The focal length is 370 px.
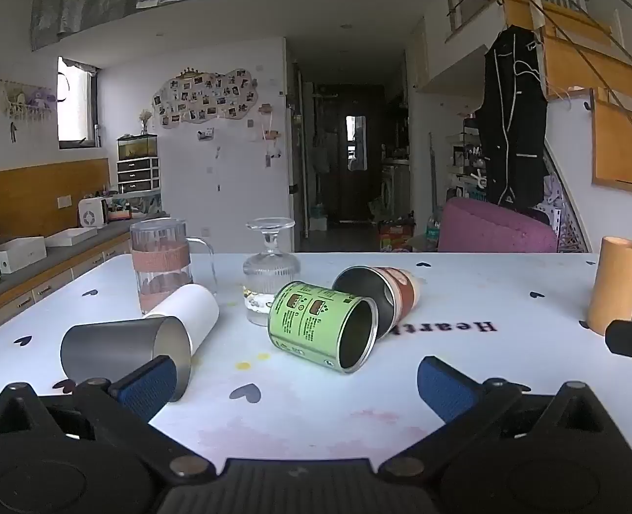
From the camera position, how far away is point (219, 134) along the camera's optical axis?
2686 mm

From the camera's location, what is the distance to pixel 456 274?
0.577 metres

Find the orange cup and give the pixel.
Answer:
(616, 284)

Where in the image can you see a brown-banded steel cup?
[379,296]

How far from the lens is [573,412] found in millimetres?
72

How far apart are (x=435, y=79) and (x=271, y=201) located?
60.01 inches

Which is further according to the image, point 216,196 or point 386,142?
point 386,142

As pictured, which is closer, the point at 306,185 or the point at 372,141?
the point at 306,185

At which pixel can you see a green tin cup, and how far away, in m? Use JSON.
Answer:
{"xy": [322, 326], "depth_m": 0.298}

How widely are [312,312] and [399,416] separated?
0.368ft

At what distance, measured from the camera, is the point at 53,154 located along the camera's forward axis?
2014 mm

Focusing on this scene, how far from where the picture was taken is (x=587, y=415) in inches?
2.64

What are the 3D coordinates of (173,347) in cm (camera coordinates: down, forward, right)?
(7.2, 27.1, -11.5)

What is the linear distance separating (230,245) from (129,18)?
1.916m

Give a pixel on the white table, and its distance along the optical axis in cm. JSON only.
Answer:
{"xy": [469, 357], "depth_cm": 33.2}

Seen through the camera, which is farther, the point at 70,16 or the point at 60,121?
the point at 60,121

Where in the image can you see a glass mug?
(163, 262)

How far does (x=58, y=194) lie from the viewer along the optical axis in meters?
2.093

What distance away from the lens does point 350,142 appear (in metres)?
4.345

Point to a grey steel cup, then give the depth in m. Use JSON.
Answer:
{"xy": [127, 353], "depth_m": 0.242}

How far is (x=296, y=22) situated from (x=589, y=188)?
2.195 metres

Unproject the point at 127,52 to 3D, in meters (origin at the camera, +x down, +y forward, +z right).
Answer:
(-1.637, 2.268, -1.457)

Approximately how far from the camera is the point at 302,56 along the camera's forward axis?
304.6 cm
